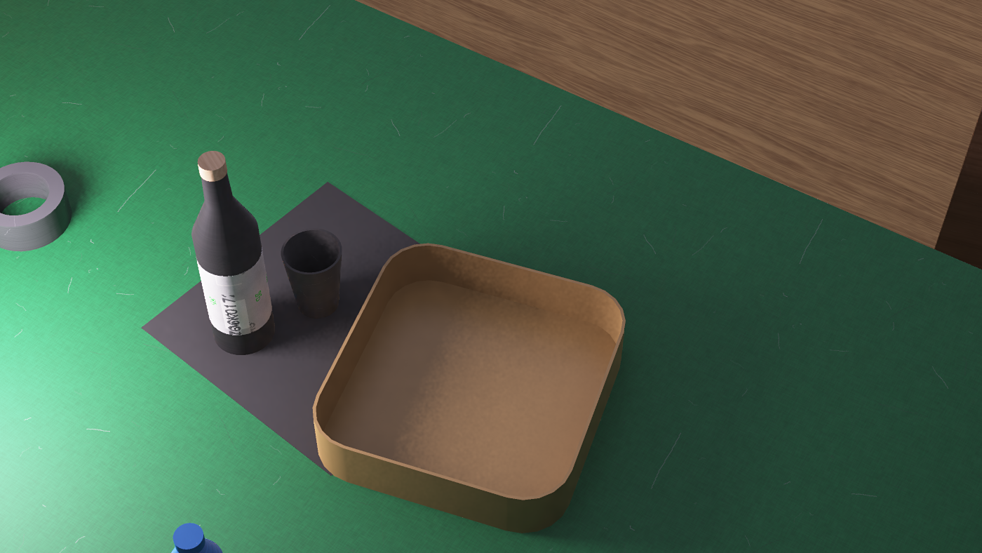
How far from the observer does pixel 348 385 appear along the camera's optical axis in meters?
1.88

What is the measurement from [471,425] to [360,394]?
0.459 feet

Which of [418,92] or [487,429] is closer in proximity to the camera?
[487,429]

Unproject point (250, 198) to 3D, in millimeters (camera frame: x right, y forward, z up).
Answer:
(-319, 2076, 103)

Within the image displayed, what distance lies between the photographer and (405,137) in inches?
84.61

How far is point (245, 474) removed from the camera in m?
1.80

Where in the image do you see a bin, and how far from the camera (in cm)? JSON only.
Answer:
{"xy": [471, 387], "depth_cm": 187.6}

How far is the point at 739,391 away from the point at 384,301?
1.471ft

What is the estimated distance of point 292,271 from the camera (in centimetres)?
187.1

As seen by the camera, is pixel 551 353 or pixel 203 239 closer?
pixel 203 239

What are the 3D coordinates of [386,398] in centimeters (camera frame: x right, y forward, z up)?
(-12.4, 186.5, -14.6)

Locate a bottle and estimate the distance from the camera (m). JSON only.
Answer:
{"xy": [231, 264], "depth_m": 1.779}

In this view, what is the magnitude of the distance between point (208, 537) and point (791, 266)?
2.640 feet

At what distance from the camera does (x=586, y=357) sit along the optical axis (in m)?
1.91

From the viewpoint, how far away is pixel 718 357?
1.91 meters

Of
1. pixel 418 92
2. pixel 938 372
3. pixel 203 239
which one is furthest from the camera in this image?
pixel 418 92

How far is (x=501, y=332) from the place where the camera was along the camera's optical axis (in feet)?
6.33

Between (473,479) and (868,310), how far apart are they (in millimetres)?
553

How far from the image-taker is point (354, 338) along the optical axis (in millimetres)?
1860
